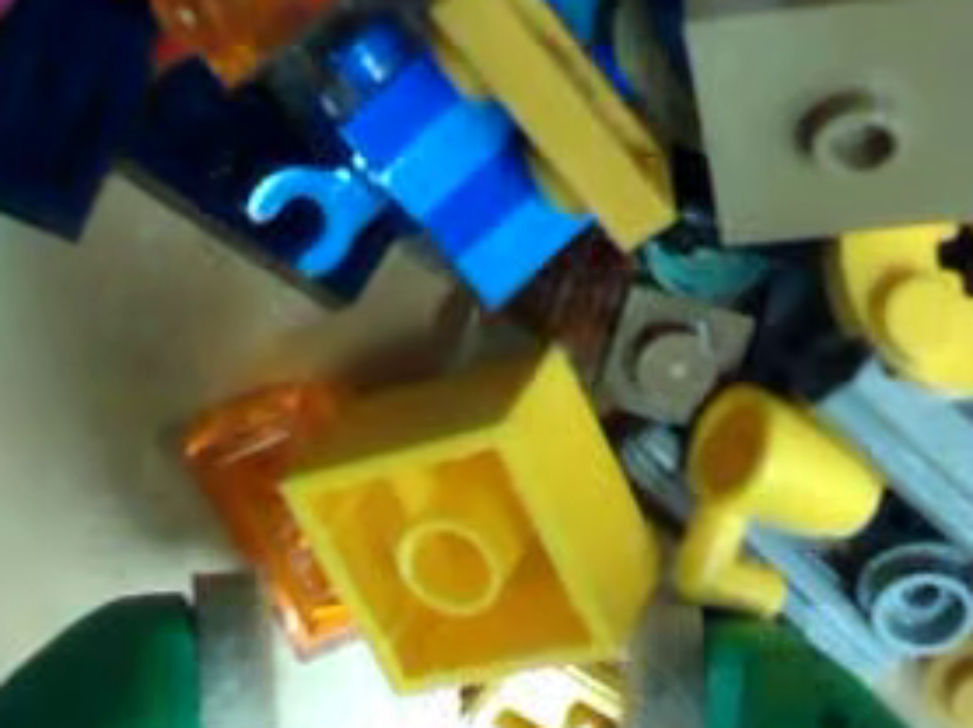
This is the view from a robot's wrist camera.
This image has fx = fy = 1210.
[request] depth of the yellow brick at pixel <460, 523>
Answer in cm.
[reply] Roughly 8.2 centimeters.
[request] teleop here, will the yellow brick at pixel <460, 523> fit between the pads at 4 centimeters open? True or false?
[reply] True
